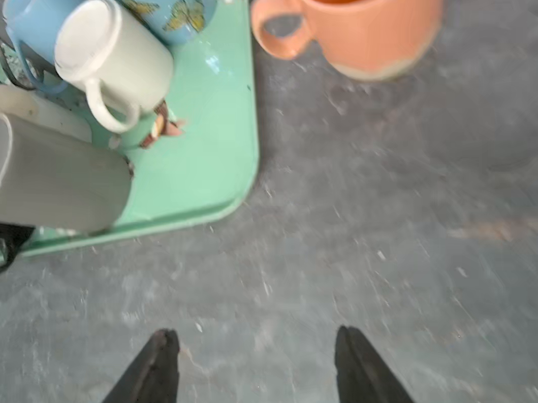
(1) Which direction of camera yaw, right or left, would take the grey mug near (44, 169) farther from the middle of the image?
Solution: right
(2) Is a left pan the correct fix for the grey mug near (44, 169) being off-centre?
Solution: yes
